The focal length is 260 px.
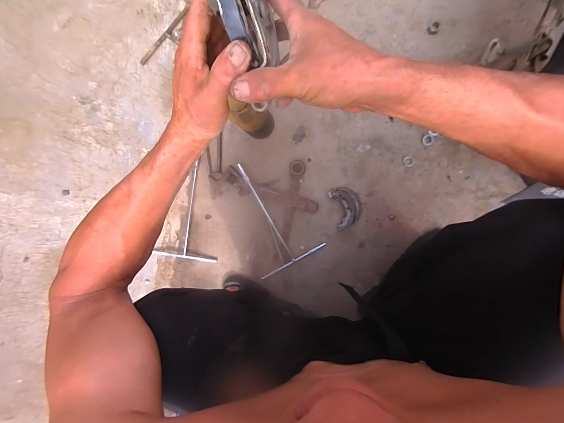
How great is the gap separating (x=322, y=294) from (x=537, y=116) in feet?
1.855

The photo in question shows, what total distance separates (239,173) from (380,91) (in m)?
0.490

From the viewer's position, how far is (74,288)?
11.25 inches

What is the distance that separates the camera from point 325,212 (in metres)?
0.669

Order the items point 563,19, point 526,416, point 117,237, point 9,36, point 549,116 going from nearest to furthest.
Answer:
point 526,416
point 549,116
point 117,237
point 563,19
point 9,36

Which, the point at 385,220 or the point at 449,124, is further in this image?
the point at 385,220

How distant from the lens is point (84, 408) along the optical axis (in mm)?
216

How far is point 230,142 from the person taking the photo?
695mm

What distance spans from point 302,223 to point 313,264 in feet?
0.369

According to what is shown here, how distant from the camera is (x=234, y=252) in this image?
2.372ft

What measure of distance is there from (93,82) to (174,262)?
1.668 ft

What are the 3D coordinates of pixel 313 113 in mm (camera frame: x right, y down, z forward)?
(80, -249, 656)

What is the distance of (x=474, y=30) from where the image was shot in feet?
1.943

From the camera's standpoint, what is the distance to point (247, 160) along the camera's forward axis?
696 mm

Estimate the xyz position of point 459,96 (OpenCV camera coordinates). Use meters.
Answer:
(0.143, -0.093, 0.208)

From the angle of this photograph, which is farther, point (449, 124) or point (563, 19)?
point (563, 19)

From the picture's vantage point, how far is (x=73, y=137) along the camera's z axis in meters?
0.660

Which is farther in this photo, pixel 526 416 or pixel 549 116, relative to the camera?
pixel 549 116

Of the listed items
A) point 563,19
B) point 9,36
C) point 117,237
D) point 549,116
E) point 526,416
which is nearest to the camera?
point 526,416

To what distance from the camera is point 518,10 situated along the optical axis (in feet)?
1.897

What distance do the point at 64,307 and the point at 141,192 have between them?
15.1 cm

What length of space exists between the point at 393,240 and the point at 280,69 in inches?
21.95

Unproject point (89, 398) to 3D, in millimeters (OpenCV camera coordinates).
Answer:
(-165, 159, 220)
